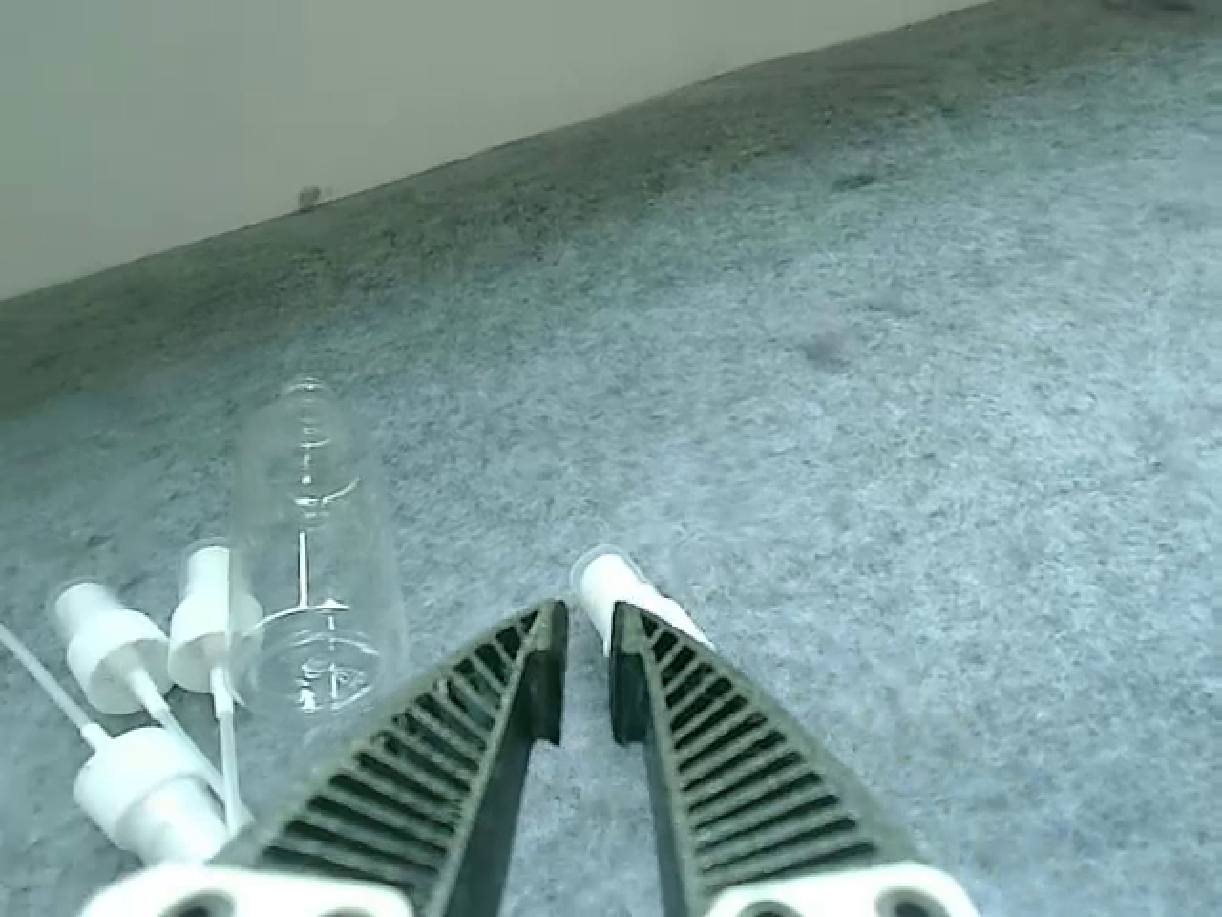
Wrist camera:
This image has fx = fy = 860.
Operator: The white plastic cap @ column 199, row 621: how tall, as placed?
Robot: 2.1 cm
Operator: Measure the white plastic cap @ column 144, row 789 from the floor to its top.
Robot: 2.1 cm
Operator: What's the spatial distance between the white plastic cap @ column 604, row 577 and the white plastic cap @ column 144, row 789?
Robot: 11.3 cm
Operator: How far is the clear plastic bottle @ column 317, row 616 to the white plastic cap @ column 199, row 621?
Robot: 3.1 cm
